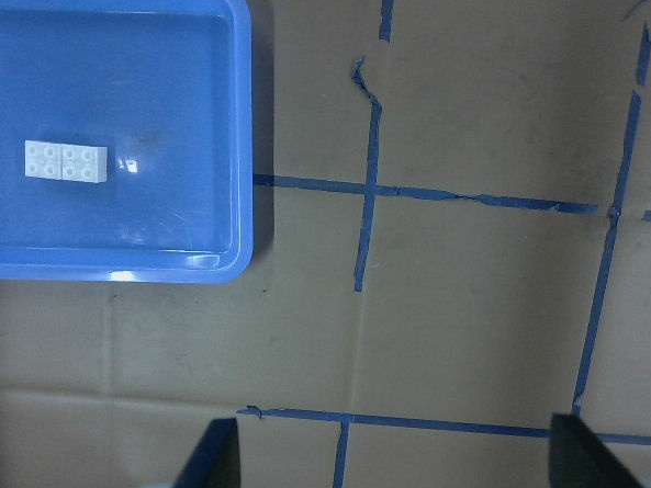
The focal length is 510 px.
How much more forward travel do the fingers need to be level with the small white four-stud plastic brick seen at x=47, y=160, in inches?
12.0 inches
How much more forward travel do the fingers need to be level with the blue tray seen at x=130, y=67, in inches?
12.5 inches
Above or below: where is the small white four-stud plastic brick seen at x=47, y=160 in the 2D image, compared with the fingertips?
above
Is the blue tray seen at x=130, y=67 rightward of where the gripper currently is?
nope
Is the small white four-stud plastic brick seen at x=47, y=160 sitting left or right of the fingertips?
left
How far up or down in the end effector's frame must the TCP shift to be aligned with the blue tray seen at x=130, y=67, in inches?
up 7.4 inches
